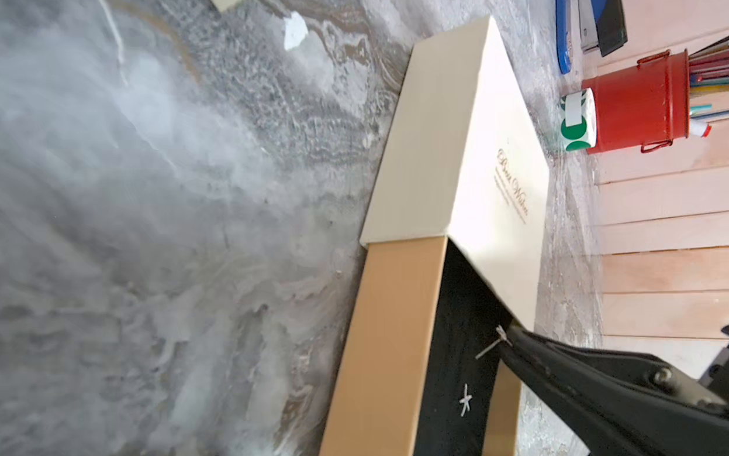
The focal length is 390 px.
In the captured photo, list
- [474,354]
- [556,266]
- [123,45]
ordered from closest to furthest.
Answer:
[123,45] < [474,354] < [556,266]

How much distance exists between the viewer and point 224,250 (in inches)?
3.98

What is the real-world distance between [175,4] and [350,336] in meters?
0.088

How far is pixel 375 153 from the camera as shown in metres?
0.149

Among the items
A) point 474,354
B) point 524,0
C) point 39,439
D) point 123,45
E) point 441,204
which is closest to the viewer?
point 39,439

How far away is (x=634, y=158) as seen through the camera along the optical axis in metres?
0.612

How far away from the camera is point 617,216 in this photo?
0.619 m

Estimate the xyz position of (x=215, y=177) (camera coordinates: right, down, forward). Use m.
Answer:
(-0.034, -0.010, 0.102)

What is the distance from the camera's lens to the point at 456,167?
0.124m

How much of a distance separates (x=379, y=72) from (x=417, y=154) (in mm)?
37

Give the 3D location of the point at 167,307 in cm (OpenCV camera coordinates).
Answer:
(-4.1, 1.6, 9.0)

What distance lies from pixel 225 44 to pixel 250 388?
0.080 m

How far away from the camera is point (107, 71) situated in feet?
0.292

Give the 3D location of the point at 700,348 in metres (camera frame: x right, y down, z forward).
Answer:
(0.536, 0.176, 0.530)

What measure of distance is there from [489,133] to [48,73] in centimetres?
11.6

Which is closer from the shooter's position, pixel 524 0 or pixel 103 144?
pixel 103 144

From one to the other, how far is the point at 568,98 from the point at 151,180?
395mm

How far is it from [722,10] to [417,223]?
747 mm

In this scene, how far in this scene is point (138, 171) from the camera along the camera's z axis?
3.55 inches

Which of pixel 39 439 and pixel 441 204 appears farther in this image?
pixel 441 204

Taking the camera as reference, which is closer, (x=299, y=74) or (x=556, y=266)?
(x=299, y=74)

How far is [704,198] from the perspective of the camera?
548 millimetres

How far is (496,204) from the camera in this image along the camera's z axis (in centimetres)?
14.2
